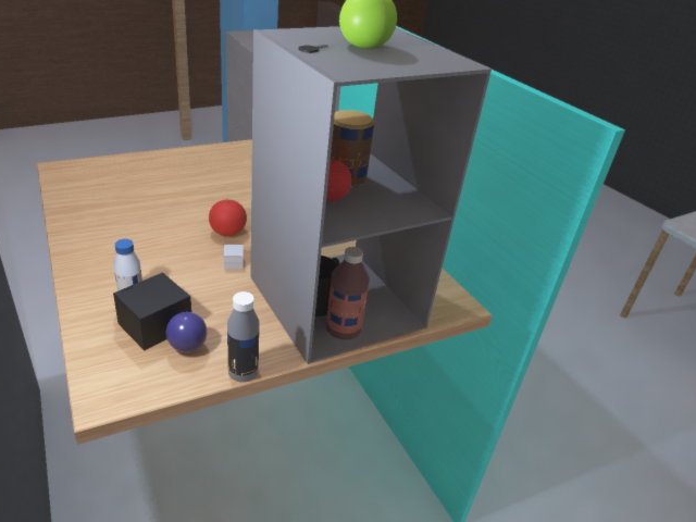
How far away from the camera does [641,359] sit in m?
2.284

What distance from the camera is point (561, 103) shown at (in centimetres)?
103.5

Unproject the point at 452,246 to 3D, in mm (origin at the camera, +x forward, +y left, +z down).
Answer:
(1378, -251, -35)

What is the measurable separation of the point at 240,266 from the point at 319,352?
28.0 centimetres

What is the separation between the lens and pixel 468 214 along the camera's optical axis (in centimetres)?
130.6

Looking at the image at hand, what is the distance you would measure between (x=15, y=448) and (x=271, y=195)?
79.7 cm

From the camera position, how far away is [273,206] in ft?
3.015

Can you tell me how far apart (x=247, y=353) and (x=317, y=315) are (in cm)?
20.4

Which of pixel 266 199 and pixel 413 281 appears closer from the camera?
pixel 266 199

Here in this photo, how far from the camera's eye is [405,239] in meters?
1.035

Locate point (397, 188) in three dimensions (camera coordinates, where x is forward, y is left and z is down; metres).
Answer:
(0.968, -0.084, -0.123)

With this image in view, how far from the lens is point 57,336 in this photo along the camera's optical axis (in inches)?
79.19

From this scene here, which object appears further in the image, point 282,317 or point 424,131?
point 282,317

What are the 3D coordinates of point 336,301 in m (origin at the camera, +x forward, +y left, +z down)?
(0.942, 0.019, 0.068)

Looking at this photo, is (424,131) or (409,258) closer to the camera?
(424,131)

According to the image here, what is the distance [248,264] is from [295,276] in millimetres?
270

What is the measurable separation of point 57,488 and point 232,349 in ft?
3.506

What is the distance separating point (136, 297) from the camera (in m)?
0.912

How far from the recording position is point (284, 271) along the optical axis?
0.936 metres

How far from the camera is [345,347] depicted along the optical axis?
0.966 m

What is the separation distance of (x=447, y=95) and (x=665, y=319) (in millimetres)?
2113
